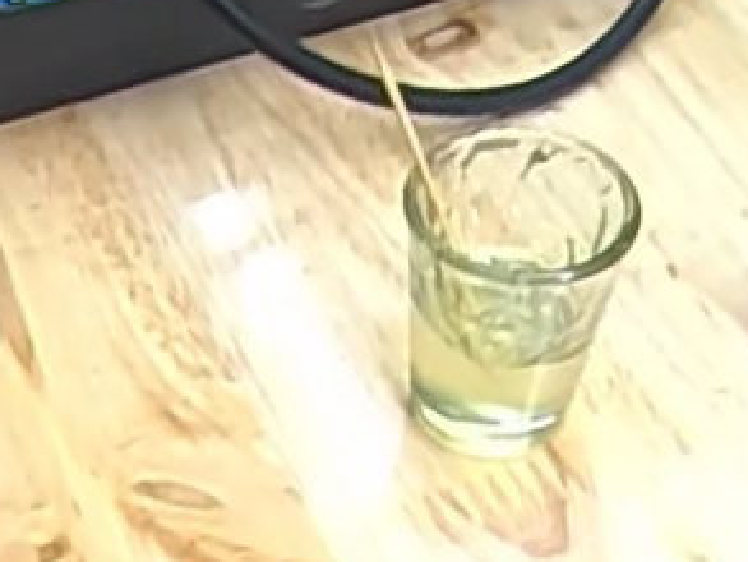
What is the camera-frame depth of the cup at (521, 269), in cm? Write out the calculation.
Edges: (521, 123), (521, 449)
Real size across the view ≈ 5.5 cm
Size in the image = 449 − 123 = 326 px
Focal length ≈ 1550 px
Distance from the camera = focal length × real size ÷ size in the image = 1550 × 5.5 ÷ 326 = 26.2 cm
